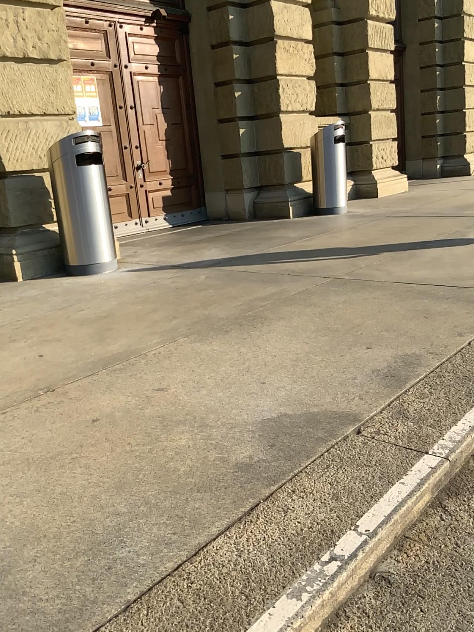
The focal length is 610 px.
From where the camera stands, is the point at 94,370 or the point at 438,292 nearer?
the point at 94,370

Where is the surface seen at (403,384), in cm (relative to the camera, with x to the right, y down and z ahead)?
(68, 28, 252)

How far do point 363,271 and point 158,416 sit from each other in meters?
2.50

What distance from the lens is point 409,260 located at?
4.64m

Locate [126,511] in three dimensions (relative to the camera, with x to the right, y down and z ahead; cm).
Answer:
(-32, 57, 180)

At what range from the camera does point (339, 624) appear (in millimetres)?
1513

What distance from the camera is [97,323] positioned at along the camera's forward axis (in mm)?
3771

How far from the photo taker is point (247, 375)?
278 centimetres

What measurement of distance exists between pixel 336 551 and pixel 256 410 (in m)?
0.88

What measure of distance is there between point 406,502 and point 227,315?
6.88ft

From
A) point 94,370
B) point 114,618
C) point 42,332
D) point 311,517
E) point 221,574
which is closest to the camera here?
point 114,618

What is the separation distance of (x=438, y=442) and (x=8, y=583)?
1.34 m

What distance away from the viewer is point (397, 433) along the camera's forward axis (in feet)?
6.96

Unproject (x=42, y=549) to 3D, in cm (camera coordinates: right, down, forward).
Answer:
(-52, 62, 166)

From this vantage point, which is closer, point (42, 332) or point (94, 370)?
point (94, 370)

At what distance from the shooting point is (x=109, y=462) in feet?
6.88

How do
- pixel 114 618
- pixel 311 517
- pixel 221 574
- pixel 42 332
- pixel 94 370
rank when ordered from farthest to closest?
pixel 42 332
pixel 94 370
pixel 311 517
pixel 221 574
pixel 114 618

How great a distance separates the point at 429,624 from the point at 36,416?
65.7 inches

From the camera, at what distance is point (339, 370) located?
275 cm

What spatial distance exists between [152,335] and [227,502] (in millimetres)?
1782

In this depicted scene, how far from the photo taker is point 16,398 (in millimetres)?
2715

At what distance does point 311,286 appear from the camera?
13.9 ft
